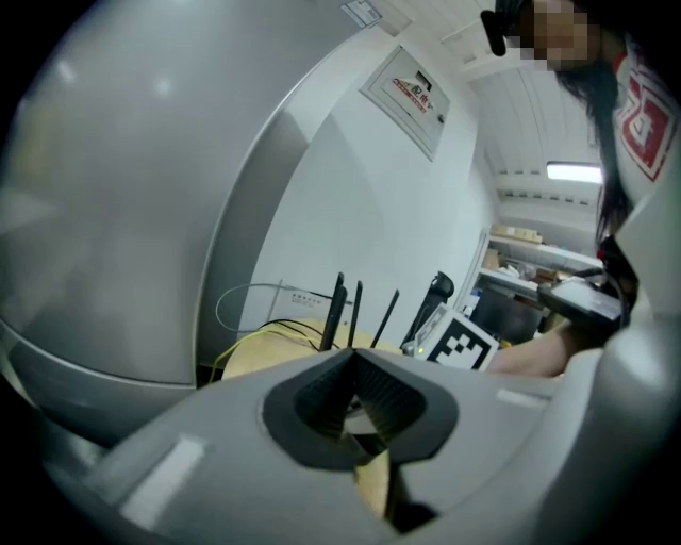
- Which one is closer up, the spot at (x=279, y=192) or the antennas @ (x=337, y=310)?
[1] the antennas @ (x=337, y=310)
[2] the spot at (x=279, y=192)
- [1]
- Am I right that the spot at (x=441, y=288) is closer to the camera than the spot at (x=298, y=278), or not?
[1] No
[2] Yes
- [1]
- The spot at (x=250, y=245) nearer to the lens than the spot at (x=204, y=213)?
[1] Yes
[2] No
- [2]
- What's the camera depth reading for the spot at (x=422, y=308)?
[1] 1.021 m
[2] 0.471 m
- [1]
